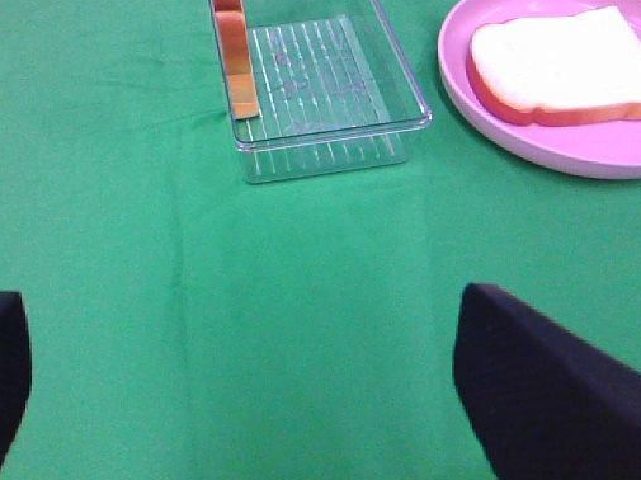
How much reach is still needed along the approach axis to get level with the bread at 542,70 (centimeters)? Reply in plain English.
=> About 35.6 centimeters, forward only.
Forward distance along the tool axis, fingertips to the plate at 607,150 (centimeters)? Reply in plain English.
=> It's 31.3 centimeters.
Which direction and how far sideways to align the fingertips with the plate (centimeters)? Reply in plain English.
=> Best guess: 26.2 centimeters right.
The bread at 542,70 sideways from the fingers: how far (centimeters)? Reply in plain English.
=> From here, 22.9 centimeters right.
